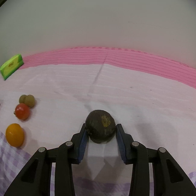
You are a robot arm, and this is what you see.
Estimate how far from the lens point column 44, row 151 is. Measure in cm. 6.1
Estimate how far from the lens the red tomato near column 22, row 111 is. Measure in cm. 12.3
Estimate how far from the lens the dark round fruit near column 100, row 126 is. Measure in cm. 9.9
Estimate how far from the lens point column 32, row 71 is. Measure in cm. 25.2
